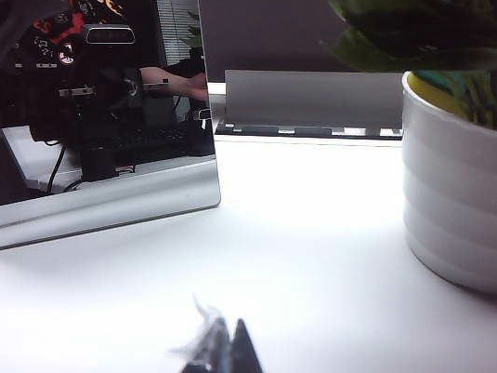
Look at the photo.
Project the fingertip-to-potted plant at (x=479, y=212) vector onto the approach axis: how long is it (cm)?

around 15.4 centimeters

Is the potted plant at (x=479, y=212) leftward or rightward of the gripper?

right

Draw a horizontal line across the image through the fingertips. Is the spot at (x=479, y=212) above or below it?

above

